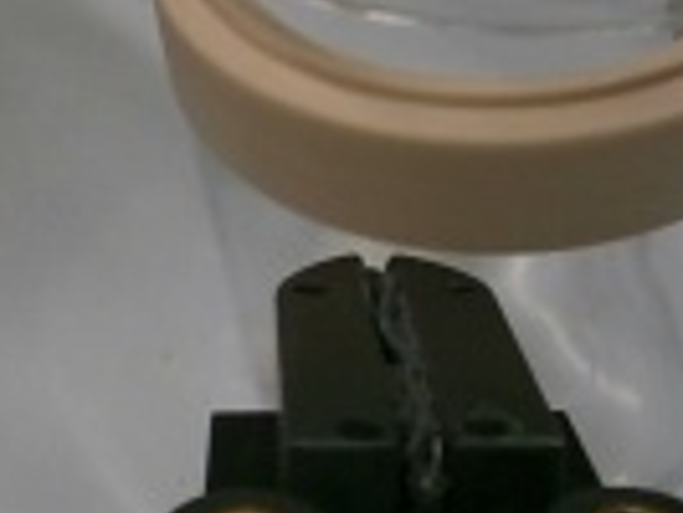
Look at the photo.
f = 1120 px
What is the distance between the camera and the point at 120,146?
23.5 cm

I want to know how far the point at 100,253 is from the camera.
21.7 cm

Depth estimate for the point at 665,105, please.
10.4 cm

